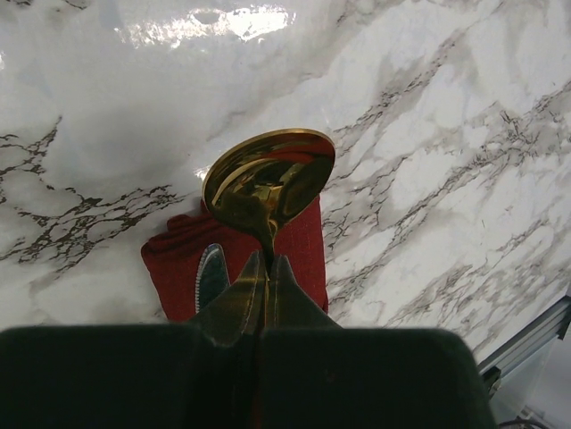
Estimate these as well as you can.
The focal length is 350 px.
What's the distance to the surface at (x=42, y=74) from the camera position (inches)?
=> The camera is 4.8 in from the surface at (x=42, y=74).
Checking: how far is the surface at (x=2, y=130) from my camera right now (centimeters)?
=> That's 12.2 cm.
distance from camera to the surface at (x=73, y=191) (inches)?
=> The camera is 5.5 in from the surface at (x=73, y=191).
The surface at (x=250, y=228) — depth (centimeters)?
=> It's roughly 12.5 cm from the lens.
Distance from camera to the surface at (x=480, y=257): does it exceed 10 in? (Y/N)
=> Y
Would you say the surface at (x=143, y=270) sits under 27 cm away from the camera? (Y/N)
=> Y
